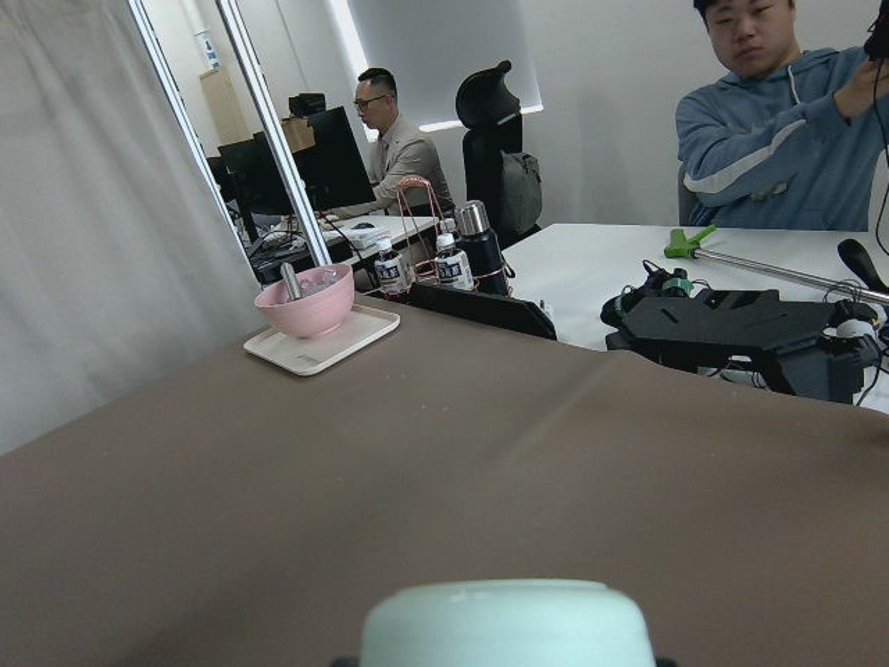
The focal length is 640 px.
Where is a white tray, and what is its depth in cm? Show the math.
Location: (300, 355)
Edges: (264, 359), (399, 320)
Span in pixels = √((399 − 264)² + (359 − 320)²) = 141 px
Physical span ≈ 26.9 cm
Depth = focal length × physical span / span in pixels = 640 × 26.9 / 141 = 122.1 cm
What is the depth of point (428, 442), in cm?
79.6
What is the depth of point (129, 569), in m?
0.736
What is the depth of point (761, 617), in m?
0.453
